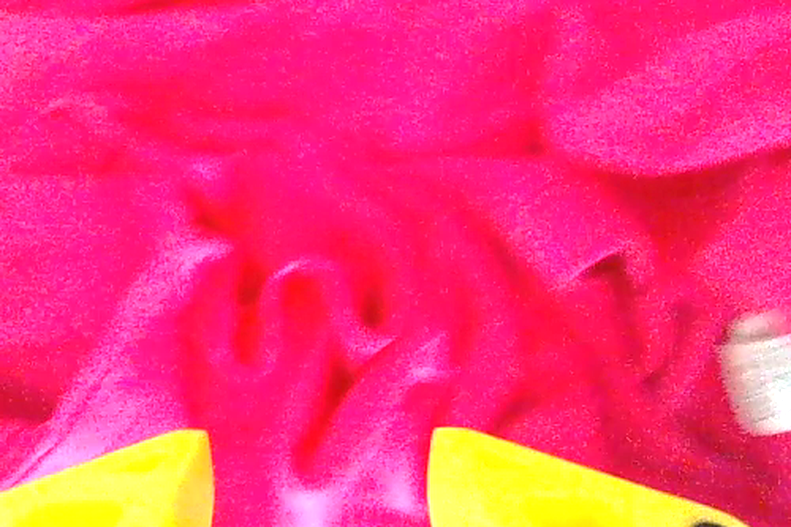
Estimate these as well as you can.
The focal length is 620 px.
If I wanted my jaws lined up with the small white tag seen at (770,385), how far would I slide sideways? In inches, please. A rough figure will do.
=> right by 5in
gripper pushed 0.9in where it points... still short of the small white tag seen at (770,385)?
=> yes
